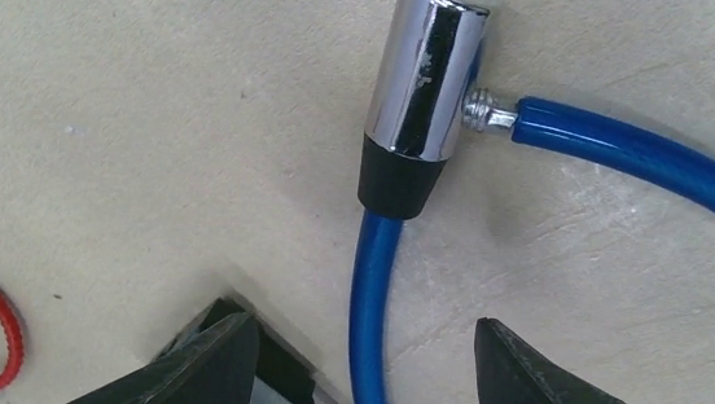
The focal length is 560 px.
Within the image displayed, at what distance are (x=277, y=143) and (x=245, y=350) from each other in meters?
0.066

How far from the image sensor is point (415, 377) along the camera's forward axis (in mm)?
195

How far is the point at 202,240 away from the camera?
0.193 m

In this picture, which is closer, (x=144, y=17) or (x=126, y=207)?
(x=144, y=17)

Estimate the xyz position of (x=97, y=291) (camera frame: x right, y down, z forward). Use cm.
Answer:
(-9.7, 3.4, 21.2)

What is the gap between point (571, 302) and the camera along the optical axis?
17.2 centimetres

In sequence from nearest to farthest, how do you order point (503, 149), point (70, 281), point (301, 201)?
point (503, 149) < point (301, 201) < point (70, 281)

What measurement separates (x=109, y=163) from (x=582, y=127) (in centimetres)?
14.8

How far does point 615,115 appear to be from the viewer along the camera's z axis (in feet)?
0.490

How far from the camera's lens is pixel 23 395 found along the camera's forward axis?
0.243m

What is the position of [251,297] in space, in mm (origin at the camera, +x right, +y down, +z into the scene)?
(-37, 34, 198)

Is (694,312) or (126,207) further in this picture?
(126,207)

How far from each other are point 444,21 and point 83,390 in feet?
0.687

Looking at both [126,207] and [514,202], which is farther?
[126,207]

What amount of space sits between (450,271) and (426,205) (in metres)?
0.024

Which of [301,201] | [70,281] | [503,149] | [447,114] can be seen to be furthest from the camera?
[70,281]

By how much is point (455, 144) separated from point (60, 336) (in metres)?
0.177

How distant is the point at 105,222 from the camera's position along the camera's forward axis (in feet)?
0.654

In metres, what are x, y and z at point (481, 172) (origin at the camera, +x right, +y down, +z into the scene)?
(0.037, -0.009, 0.163)

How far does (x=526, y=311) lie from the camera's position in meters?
0.176

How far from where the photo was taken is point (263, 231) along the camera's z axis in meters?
0.187

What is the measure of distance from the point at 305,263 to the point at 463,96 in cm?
8.2

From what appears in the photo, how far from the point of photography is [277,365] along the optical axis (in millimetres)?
191
